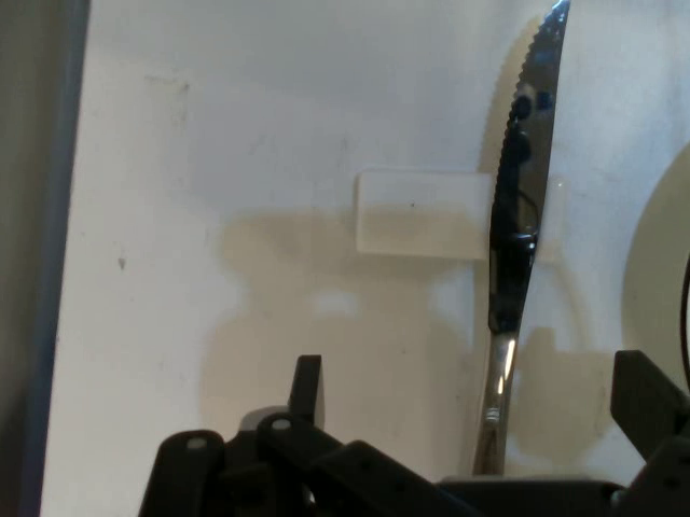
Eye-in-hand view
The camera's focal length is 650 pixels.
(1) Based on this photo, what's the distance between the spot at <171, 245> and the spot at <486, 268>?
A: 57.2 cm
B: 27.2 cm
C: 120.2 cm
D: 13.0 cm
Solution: D
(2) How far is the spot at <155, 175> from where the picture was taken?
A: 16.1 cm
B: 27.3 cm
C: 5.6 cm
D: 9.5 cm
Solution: B
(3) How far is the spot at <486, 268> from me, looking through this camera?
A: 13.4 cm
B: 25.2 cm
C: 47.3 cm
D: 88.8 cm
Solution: B
